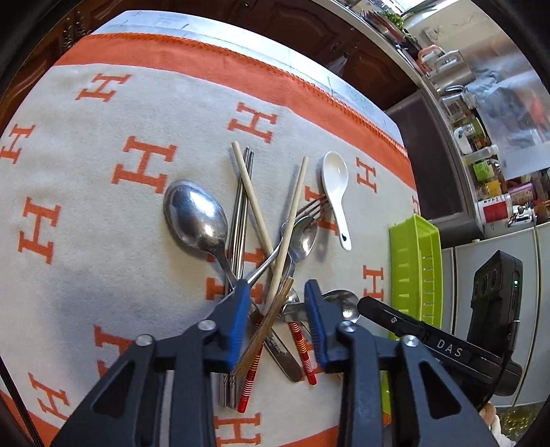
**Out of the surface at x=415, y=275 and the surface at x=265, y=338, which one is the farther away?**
The surface at x=415, y=275

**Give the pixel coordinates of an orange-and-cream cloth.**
x=103, y=213

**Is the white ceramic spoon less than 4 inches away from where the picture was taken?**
No

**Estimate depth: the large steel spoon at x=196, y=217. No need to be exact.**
6 inches

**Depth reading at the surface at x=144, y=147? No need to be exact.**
5 inches

